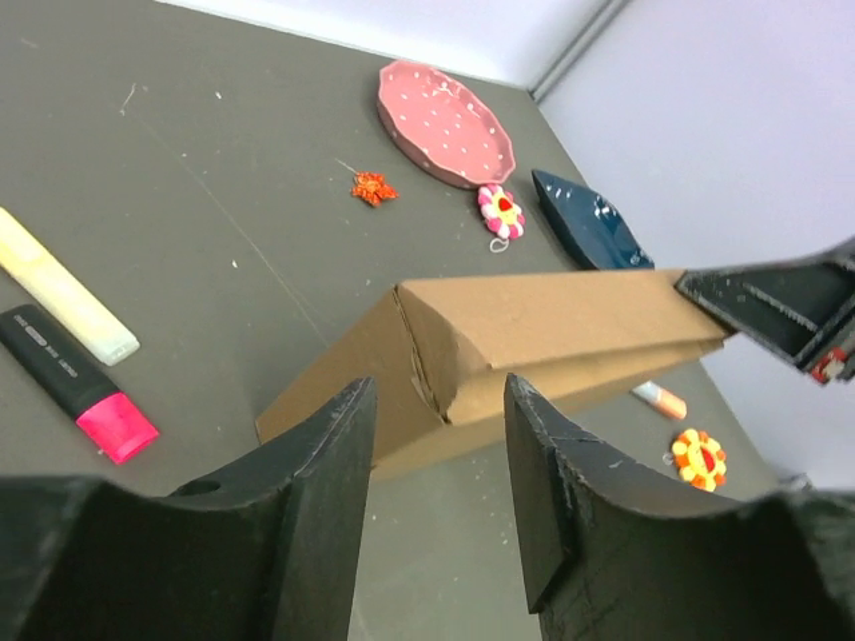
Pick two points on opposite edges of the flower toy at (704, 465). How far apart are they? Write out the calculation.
Physical size: about 6.9 cm
Opposite edges: (677, 438), (723, 484)
Apparent size = sqrt((723 - 677)^2 + (484 - 438)^2) = 65 px
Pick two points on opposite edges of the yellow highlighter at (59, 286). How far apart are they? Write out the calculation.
Physical size: about 2.3 cm
Opposite edges: (42, 304), (71, 275)
Apparent size = sqrt((71 - 42)^2 + (304 - 275)^2) = 41 px
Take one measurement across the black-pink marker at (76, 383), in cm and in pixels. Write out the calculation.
Physical size: about 10.6 cm
Opposite edges: (10, 311), (139, 451)
Apparent size = sqrt((139 - 10)^2 + (451 - 311)^2) = 190 px
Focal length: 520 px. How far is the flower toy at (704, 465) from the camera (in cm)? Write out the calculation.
Distance from the camera = focal length * physical size / apparent size = 520 * 6.9 / 65 = 55.2 cm
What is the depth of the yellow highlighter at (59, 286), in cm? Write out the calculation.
Distance from the camera = focal length * physical size / apparent size = 520 * 2.3 / 41 = 29.2 cm
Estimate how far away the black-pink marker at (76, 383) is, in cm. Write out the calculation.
Distance from the camera = focal length * physical size / apparent size = 520 * 10.6 / 190 = 29.0 cm
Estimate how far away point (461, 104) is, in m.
0.691
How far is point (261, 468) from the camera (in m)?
0.083
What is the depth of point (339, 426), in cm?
10.3
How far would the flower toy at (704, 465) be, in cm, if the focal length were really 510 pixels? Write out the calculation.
Distance from the camera = focal length * physical size / apparent size = 510 * 6.9 / 65 = 54.1 cm
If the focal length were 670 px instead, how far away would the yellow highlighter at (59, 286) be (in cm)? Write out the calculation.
Distance from the camera = focal length * physical size / apparent size = 670 * 2.3 / 41 = 37.6 cm
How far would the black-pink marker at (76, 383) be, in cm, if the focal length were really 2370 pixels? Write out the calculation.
Distance from the camera = focal length * physical size / apparent size = 2370 * 10.6 / 190 = 132.2 cm
